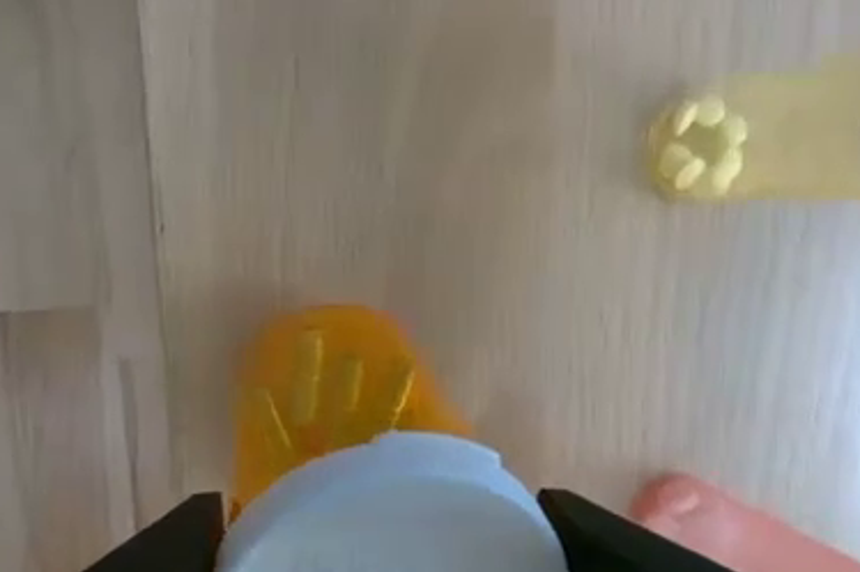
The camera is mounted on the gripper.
If the image were displayed upside down on a monitor, which of the yellow bottle @ <824, 129> or the orange bottle @ <341, 405> would a viewer see further down the screen? the yellow bottle
If you scatter-plot the objects' pixel coordinates on matplotlib's default y-up axes without inverting them, which of the yellow bottle @ <824, 129> or the orange bottle @ <341, 405> is plotted lower? the yellow bottle
If a robot that mixes up left and right were told to grab the one on the right in this view, which of the yellow bottle @ <824, 129> or the orange bottle @ <341, 405> would it grab? the orange bottle
From this camera angle, which side of the orange bottle @ <341, 405> should you search to find the yellow bottle @ <824, 129>: right or left? right
